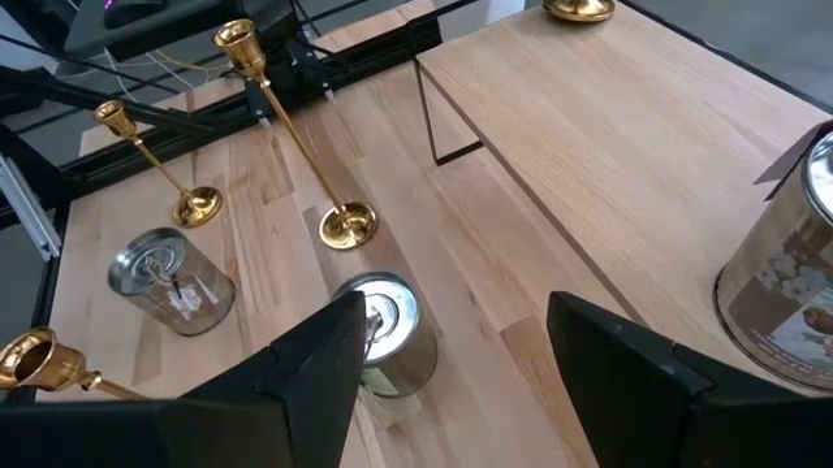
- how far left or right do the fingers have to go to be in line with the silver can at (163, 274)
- left by 0.250 m
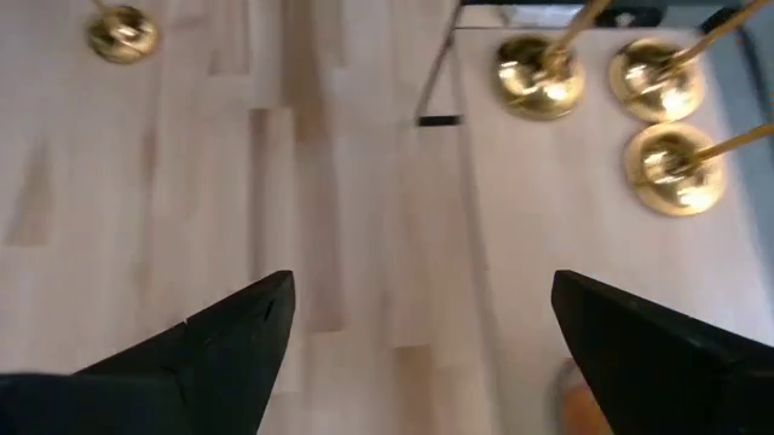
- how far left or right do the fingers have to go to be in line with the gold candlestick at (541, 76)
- right by 0.087 m
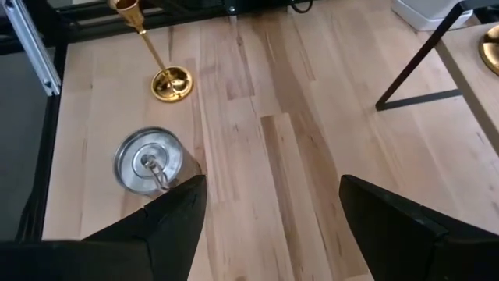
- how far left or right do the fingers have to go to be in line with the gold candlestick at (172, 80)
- left by 0.144 m
